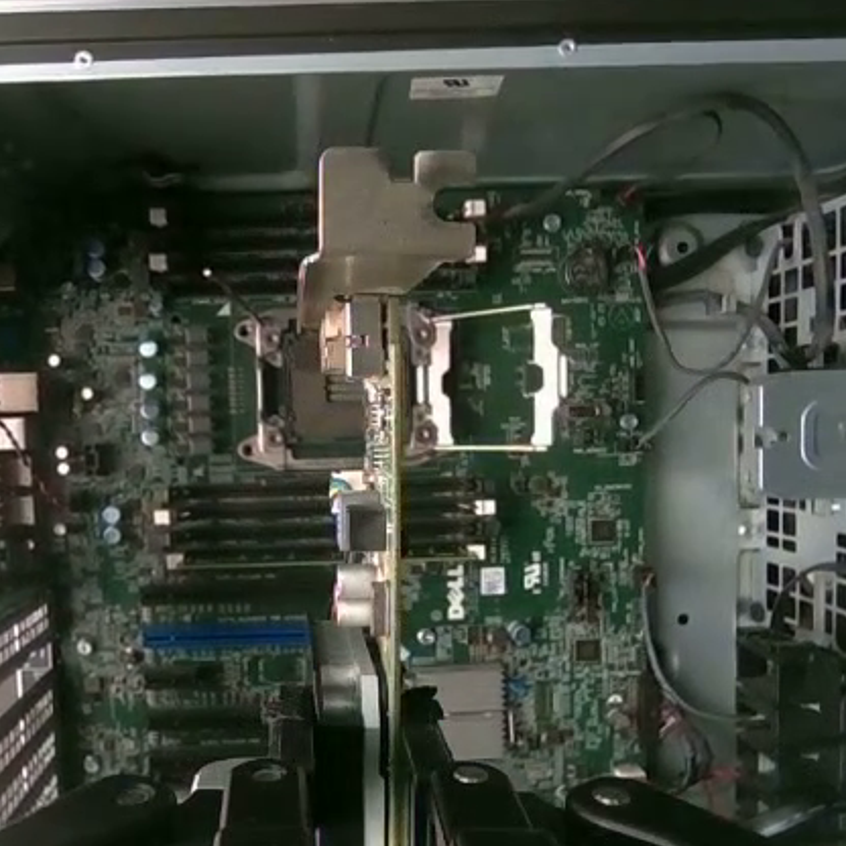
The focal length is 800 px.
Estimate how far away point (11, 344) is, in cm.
37.3
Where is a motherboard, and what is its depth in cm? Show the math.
Pixel: (206, 440)
Edges: (53, 492), (641, 492)
Apparent size = 641 − 53 = 588 px
True size ≈ 28.1 cm
Distance from the camera = focal length × true size / apparent size = 800 × 28.1 / 588 = 38.2 cm
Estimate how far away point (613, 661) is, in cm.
38.9
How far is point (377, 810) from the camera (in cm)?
13.3
